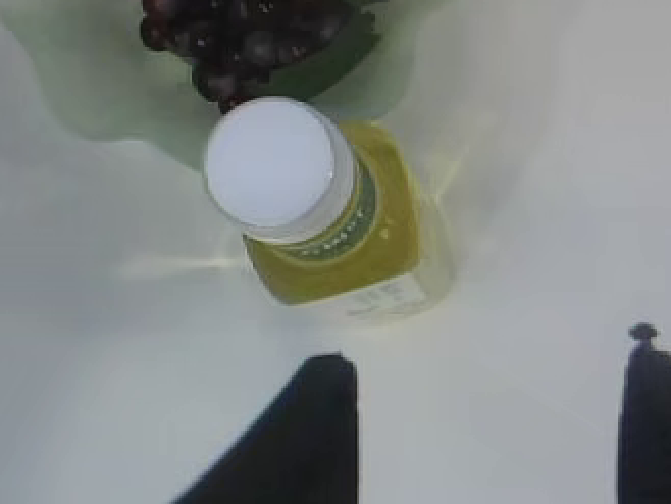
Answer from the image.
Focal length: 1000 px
Estimate how far the bottle at 321,194 sits to the left or right of the gripper tips. Answer in millimetres. Reply in plain English.
Answer:
About 45 mm left, I think.
How far forward, along the gripper's axis, is the bottle at 321,194 from the tips of the jaws, in millimetres? Reply in plain English.
Answer:
The bottle at 321,194: 157 mm.
